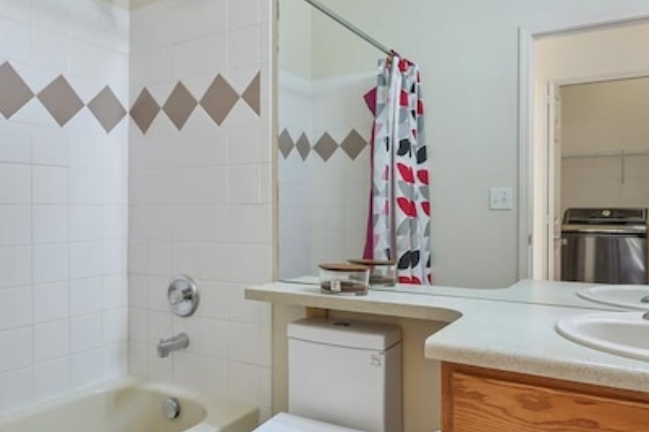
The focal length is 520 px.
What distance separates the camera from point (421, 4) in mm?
1780

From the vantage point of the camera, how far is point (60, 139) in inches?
80.4

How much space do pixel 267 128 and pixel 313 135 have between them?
0.18m

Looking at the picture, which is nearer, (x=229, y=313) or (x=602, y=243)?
(x=602, y=243)

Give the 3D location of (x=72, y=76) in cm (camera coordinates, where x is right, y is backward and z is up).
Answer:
(-102, -209, 56)

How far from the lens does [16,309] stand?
1880 millimetres

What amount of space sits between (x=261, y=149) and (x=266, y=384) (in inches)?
35.3

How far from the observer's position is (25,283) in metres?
1.91

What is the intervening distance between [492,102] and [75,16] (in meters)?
1.66

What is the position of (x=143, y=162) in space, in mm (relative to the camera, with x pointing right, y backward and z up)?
(-805, -2294, 235)

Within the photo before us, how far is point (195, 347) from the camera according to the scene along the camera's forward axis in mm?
2128

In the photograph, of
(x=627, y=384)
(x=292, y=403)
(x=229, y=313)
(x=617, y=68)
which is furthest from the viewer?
(x=229, y=313)

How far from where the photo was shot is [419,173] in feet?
5.91

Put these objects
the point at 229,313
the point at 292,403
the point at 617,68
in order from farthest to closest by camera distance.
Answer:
the point at 229,313
the point at 292,403
the point at 617,68

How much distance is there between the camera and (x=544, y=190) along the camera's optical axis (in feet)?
5.13

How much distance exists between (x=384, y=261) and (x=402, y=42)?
753mm

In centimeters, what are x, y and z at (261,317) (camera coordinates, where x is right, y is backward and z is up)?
(-24, -199, -39)

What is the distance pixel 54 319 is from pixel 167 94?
1031 millimetres

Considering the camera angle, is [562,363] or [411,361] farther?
[411,361]

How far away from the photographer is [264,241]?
78.5 inches

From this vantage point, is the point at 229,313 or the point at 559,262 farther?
the point at 229,313

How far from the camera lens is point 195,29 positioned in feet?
7.12

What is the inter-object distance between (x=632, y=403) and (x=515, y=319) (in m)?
0.39
